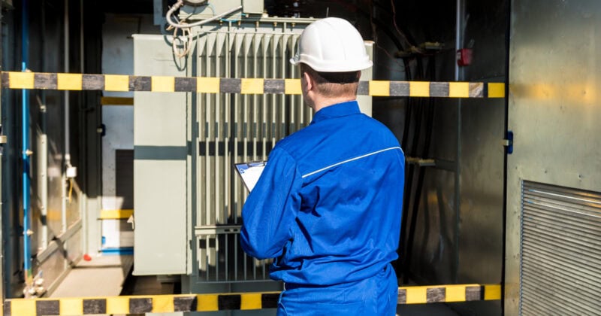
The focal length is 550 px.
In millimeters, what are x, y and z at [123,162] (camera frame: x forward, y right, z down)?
(5406, -1737, 48)

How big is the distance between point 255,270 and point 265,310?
1.13 ft

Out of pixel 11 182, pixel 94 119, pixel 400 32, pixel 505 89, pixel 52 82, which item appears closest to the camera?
pixel 52 82

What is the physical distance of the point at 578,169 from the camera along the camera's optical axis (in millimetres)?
2252

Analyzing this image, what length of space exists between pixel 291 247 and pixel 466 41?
247 cm

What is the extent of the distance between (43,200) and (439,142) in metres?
2.89

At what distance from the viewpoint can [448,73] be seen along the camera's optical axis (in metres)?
3.82

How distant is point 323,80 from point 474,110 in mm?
2042

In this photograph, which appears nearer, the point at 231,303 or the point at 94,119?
the point at 231,303

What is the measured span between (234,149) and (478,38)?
1654 millimetres

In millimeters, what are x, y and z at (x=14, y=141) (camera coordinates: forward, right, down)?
(3402, -1766, -100)

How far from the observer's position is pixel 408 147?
4359 mm

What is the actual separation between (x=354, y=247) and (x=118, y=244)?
14.3 feet

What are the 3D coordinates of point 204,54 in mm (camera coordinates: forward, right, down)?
(3064, -533, -575)

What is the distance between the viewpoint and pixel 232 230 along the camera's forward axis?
3.05 meters

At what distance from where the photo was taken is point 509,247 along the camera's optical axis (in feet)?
9.12

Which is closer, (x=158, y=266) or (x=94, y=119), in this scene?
(x=158, y=266)

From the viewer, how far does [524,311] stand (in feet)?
8.75

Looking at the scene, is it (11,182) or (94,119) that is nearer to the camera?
(11,182)

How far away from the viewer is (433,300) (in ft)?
8.67

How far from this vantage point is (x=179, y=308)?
253cm

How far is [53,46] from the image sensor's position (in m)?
4.27

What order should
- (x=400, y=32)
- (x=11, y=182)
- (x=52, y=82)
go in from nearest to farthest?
(x=52, y=82) < (x=11, y=182) < (x=400, y=32)
